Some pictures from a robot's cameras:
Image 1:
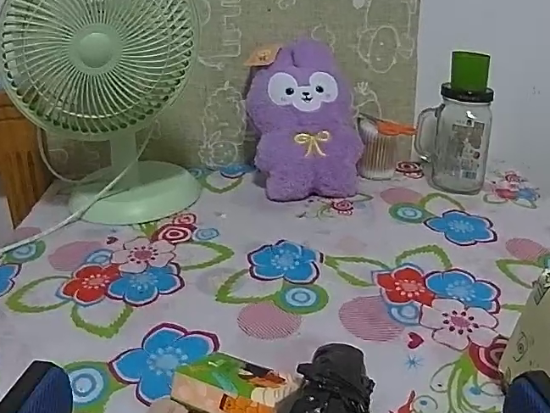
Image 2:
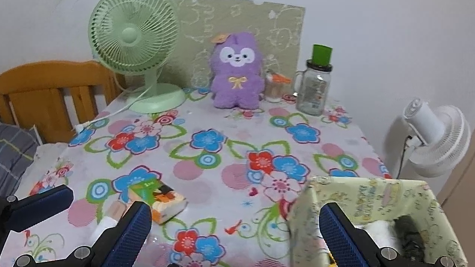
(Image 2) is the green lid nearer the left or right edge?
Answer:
Right
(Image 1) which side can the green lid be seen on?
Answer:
Right
